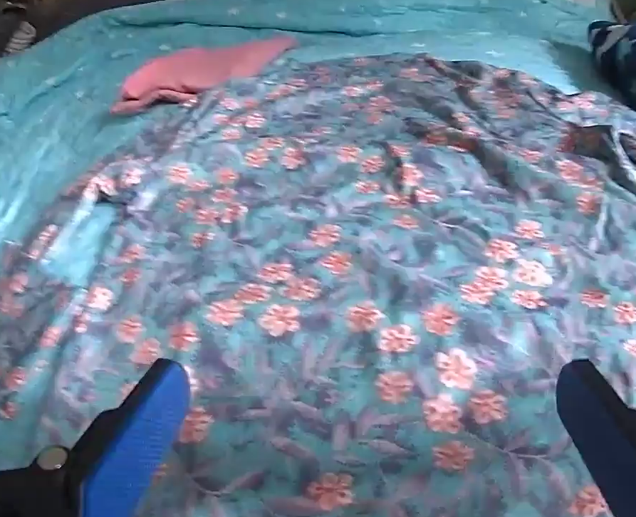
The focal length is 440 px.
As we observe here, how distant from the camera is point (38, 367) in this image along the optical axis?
0.255m

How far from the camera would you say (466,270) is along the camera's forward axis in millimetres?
243

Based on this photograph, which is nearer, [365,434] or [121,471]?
[121,471]

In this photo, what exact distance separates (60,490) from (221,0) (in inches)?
46.00

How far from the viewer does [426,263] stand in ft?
0.831

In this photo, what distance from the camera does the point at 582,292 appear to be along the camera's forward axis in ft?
0.707

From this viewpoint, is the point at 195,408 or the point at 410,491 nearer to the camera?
the point at 410,491

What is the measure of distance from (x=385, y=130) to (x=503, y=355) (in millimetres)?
257

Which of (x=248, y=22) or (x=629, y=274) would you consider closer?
(x=629, y=274)

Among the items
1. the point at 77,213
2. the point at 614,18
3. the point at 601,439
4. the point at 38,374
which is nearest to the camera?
the point at 601,439

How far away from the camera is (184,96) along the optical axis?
0.527 meters

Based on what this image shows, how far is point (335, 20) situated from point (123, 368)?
85.4 centimetres

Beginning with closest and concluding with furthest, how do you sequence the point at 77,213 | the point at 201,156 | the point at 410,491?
the point at 410,491 < the point at 77,213 < the point at 201,156

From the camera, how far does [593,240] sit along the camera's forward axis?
0.245 metres

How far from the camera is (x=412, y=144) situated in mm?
355

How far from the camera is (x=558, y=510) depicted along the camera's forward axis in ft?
0.440

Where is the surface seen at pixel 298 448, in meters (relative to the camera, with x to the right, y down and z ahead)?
(-0.010, 0.084, 0.183)

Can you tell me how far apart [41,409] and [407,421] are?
0.726 ft

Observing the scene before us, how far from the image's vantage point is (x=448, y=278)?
0.241 m

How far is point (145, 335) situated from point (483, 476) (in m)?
0.201

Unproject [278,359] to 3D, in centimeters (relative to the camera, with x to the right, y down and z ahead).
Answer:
(-2.1, 5.2, 22.3)

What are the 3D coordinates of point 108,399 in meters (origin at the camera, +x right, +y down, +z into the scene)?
(-0.121, 0.080, 0.222)

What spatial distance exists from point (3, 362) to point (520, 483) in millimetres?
356
